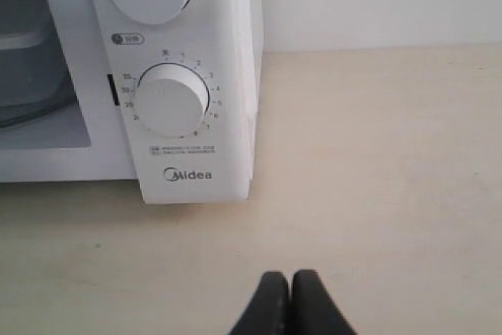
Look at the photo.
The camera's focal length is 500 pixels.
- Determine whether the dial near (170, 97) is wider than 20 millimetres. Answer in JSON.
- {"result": true}
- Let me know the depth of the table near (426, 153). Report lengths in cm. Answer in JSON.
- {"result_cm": 46.8}
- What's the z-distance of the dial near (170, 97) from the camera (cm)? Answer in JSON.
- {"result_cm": 31.3}
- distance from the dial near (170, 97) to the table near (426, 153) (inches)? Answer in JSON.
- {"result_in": 10.0}
